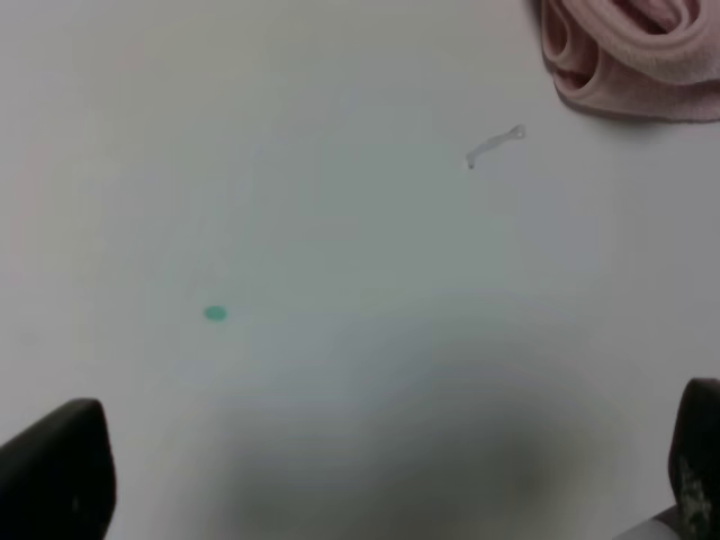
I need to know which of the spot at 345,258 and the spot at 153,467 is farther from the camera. spot at 345,258
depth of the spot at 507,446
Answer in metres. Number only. 0.319
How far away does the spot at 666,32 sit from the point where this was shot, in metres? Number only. 0.309
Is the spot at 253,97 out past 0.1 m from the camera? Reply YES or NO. YES.
